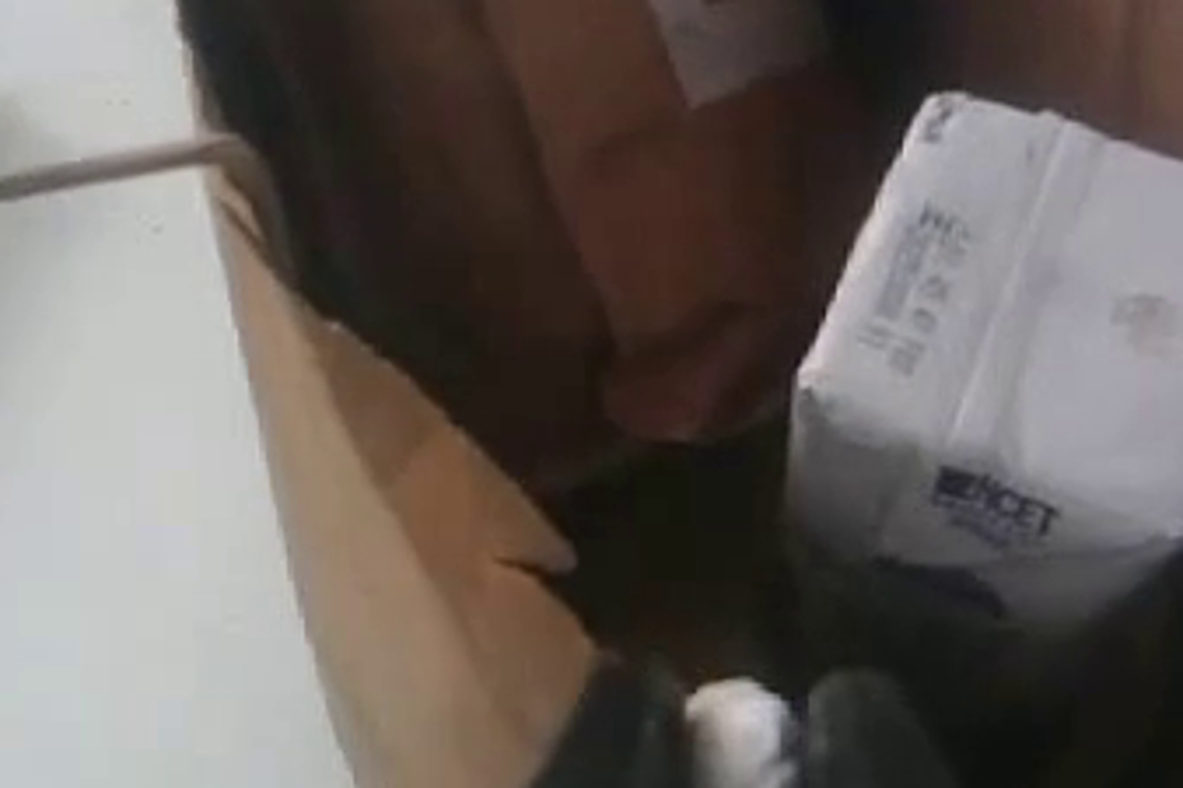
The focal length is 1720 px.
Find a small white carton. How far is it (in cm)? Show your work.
Position in the image: (1020, 376)
Edges: (951, 606), (1096, 134)
Apparent size = √((1096 − 951)² + (606 − 134)²) = 494 px
Real size ≈ 5.7 cm
Depth = focal length × real size ÷ apparent size = 1720 × 5.7 ÷ 494 = 19.8 cm
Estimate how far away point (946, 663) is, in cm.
22.1
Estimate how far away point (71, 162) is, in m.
0.495
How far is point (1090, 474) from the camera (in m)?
0.177
